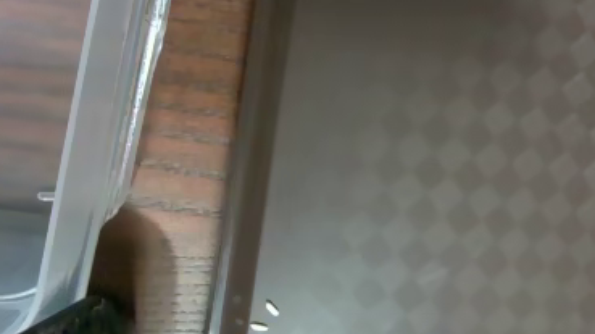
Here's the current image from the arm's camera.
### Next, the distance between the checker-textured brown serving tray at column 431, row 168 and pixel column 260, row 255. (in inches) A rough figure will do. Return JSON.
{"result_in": 3}

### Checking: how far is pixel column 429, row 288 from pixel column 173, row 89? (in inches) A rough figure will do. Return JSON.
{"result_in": 5}

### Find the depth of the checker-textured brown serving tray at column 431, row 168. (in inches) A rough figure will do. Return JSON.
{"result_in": 8}

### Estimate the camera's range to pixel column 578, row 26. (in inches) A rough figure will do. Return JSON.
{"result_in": 8}

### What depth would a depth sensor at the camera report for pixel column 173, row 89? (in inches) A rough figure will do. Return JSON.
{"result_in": 8}

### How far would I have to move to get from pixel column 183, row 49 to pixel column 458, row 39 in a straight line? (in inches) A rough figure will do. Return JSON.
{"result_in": 4}

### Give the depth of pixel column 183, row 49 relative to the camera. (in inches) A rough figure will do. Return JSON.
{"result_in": 8}

